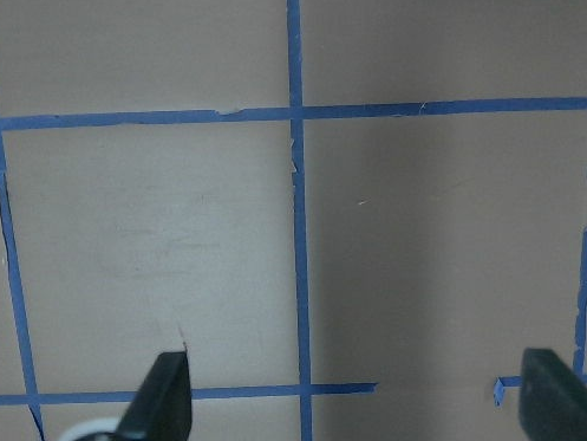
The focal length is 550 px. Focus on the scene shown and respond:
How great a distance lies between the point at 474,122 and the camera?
0.430 m

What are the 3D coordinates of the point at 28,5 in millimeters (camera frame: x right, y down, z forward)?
(-197, -161, 422)

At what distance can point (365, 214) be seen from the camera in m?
0.447

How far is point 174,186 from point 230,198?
0.150 feet

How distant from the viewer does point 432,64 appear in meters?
0.423

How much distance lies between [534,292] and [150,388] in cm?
40.8

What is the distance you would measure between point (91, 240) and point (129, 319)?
73 millimetres

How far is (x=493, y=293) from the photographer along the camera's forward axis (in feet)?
1.500

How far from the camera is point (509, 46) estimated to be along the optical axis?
41.8 cm

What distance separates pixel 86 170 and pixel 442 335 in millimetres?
322

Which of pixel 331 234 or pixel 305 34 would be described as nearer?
pixel 305 34

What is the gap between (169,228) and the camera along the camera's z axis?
0.451m

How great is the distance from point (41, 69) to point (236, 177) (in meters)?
0.168

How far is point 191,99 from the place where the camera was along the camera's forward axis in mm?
432

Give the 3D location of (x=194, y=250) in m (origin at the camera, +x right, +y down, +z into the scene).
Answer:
(-0.081, 0.024, 0.454)

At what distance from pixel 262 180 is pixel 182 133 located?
7.2 cm

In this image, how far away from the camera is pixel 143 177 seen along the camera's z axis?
44.4cm

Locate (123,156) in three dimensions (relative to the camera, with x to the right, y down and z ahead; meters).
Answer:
(-0.134, -0.050, 0.441)

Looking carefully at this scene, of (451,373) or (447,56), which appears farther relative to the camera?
(451,373)

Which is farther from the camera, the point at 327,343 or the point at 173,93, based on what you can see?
the point at 327,343

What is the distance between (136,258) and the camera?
0.457 metres
